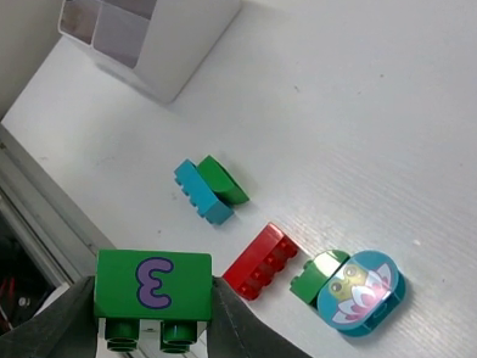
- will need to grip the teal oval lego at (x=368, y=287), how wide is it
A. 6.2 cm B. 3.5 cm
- A
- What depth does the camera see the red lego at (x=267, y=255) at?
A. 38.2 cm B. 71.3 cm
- A
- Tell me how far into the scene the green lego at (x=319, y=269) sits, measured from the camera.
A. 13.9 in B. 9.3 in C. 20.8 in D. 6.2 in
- A
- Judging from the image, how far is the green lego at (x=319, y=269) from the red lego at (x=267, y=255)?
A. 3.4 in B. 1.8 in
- B
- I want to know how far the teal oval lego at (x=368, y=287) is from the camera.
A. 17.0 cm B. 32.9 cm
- B
